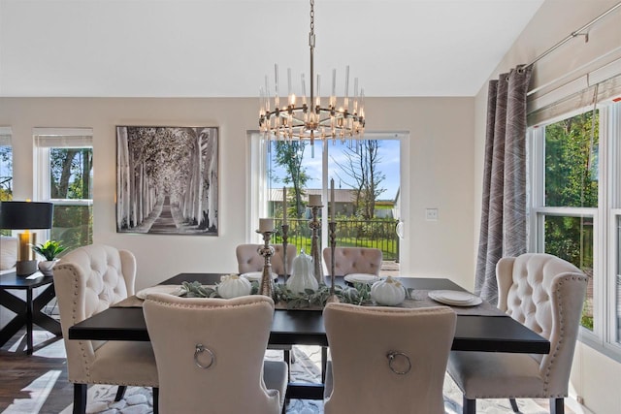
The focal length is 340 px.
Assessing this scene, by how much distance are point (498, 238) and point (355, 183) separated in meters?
1.36

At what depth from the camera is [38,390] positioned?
216 centimetres

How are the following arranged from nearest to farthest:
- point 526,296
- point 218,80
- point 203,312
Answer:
point 203,312 → point 526,296 → point 218,80

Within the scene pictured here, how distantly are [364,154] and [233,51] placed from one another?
151 centimetres

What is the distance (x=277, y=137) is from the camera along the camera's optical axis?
196 centimetres

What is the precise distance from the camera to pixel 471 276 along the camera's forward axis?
330 centimetres

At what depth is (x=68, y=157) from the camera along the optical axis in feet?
11.7

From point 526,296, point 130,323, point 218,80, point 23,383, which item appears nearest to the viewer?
point 130,323

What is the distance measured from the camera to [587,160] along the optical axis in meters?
2.01

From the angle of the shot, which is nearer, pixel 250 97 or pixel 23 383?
pixel 23 383

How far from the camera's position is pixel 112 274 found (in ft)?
6.61

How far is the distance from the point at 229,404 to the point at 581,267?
7.03 feet

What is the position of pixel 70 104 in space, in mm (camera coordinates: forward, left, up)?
(3441, 2409, 1032)

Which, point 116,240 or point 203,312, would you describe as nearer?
point 203,312

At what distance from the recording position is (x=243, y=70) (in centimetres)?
301

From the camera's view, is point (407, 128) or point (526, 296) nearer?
point (526, 296)

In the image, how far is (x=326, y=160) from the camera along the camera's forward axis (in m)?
3.41

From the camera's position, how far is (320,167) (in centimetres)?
343

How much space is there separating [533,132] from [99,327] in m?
2.92

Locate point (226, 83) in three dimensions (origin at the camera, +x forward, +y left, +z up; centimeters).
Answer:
(318, 78, 114)

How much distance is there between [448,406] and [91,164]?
12.4 ft

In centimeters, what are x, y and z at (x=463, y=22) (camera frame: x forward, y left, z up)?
(244, -109, 131)

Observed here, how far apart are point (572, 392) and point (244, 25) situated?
3.22 metres
